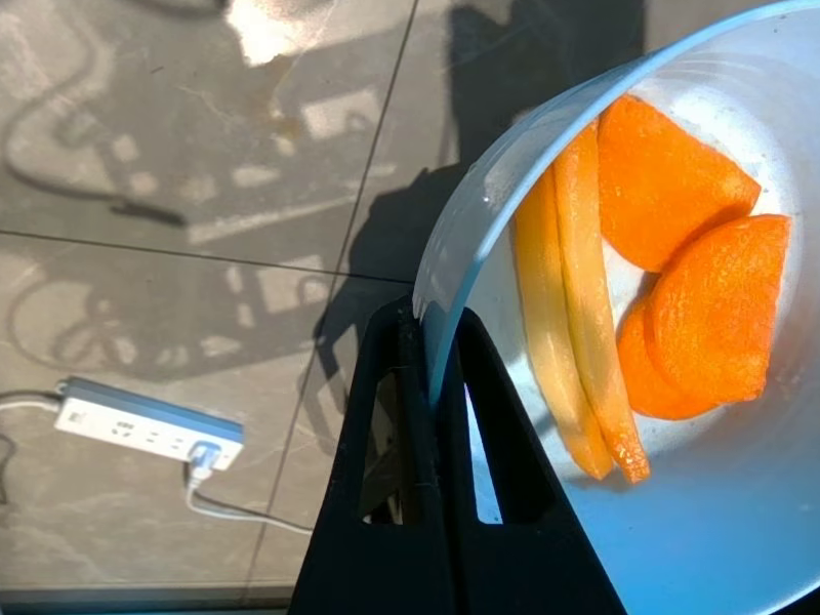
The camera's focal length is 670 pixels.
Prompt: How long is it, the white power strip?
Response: Best guess, 21.2 cm.

